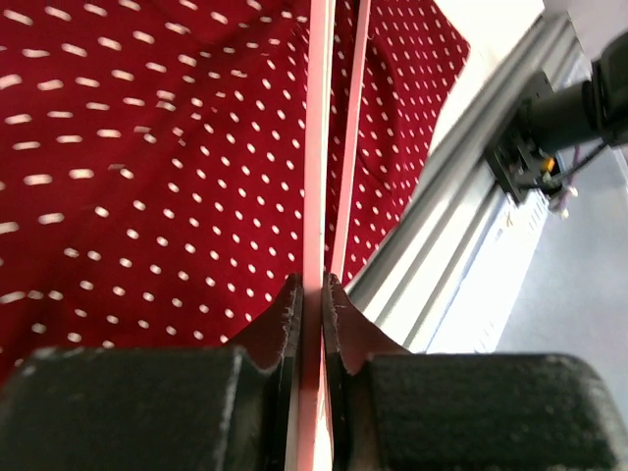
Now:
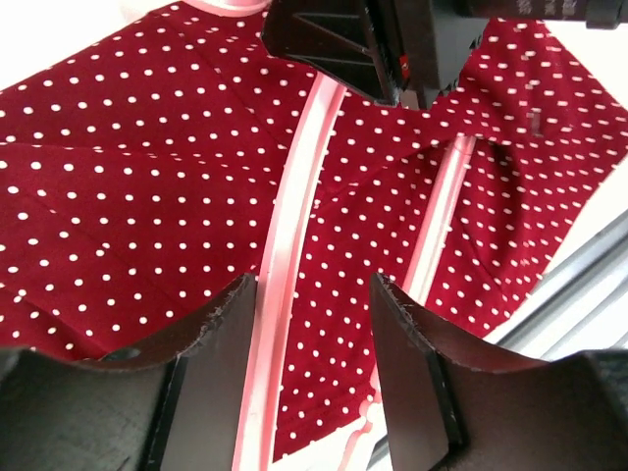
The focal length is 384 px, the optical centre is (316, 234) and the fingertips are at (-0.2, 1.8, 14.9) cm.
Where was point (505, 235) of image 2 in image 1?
[387, 142]
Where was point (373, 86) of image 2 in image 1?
out of view
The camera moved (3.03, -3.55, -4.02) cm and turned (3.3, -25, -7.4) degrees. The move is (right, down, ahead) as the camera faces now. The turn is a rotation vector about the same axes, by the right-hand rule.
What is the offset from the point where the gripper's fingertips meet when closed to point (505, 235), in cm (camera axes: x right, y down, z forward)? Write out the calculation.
Match in image 1: (387, 142)
Lens distortion: small
With the camera's turn undone = (387, 142) rotated by (-3.3, 25, 7.4) degrees = (600, 173)
Parallax in x = 600 - 505 = 95 px
Pixels from centre = 600 - 316 = 284 px
Depth = (focal length * move right - pixels from centre * move ahead) / parallax = (384 * 3.03 - 284 * (-4.02)) / 95 = (1163.52 - (-1141.68)) / 95 = 2305.2 / 95 = 24.3 cm
Right of the camera ≈ 12.1 cm
Down from the camera ≈ 0.1 cm
Offset = (right, down, depth) - fingertips = (12.1, 0.1, 24.3) - (-0.2, 1.8, 14.9) = (12.3, -1.7, 9.4) cm
Between the fingers? no
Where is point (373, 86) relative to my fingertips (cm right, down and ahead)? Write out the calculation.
Match in image 1: out of view, so can't triangulate
Depth by eye ≈ 15.7 cm
Right of the camera = (x - centre x) * depth / focal length = (373 - 316) * 15.7 / 384 = 2.3 cm
Down from the camera = (y - centre y) * depth / focal length = (86 - 234) * 15.7 / 384 = -6.1 cm
Offset = (right, down, depth) - fingertips = (2.3, -6.1, 15.7) - (-0.2, 1.8, 14.9) = (2.5, -7.9, 0.8) cm
Between the fingers? no
